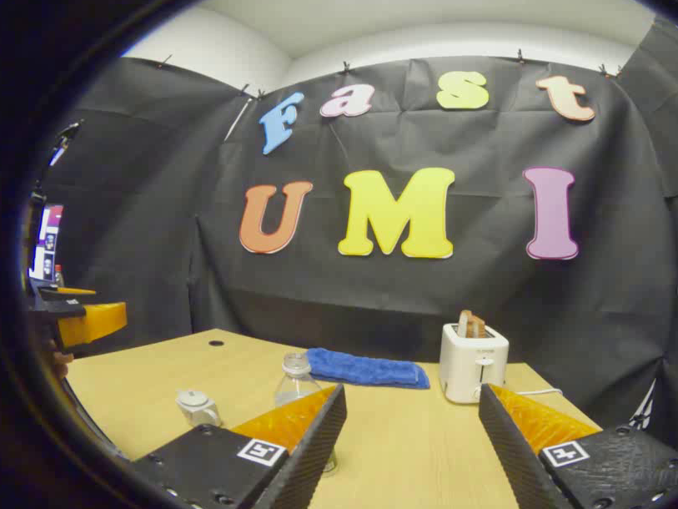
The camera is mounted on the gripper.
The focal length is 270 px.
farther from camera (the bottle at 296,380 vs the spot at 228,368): The spot at 228,368.
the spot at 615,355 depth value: 37.1 centimeters.
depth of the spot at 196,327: 119.4 centimeters.
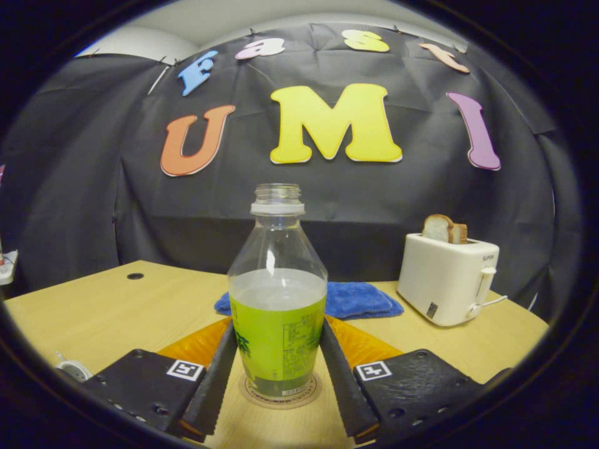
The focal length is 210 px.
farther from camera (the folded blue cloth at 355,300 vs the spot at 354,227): The spot at 354,227.
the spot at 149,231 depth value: 65.9 centimeters.
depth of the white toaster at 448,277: 25.0 centimeters.
